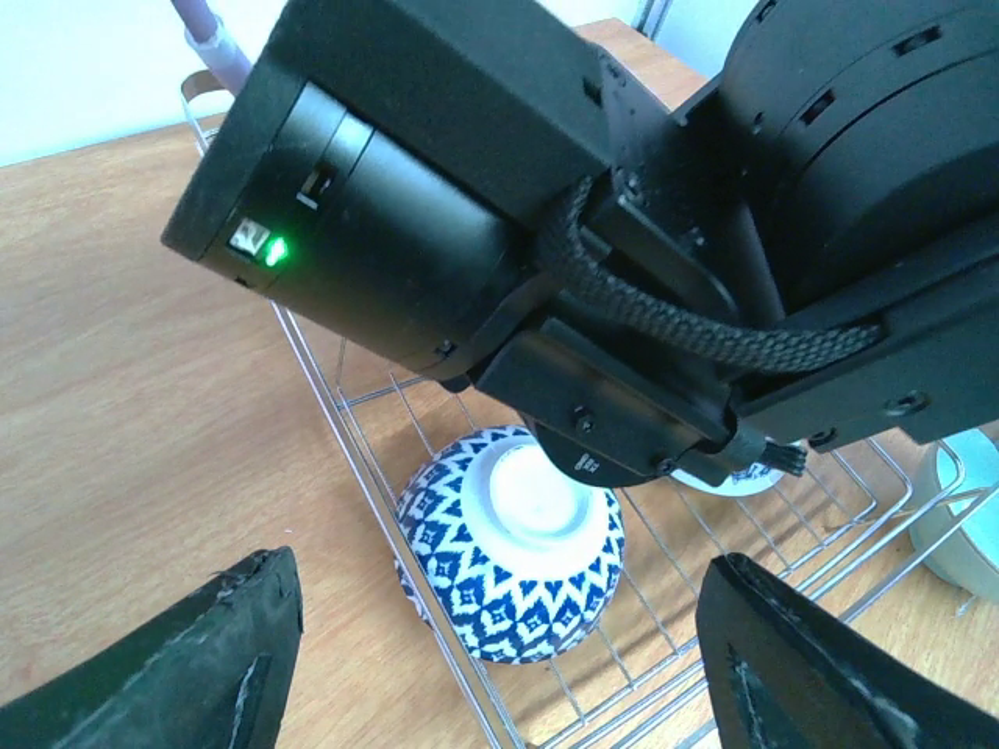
TCP approach offset of the dish rack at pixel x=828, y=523 (cm)	24.0
the dish rack lateral offset from the gripper axis (cm)	20.9 right
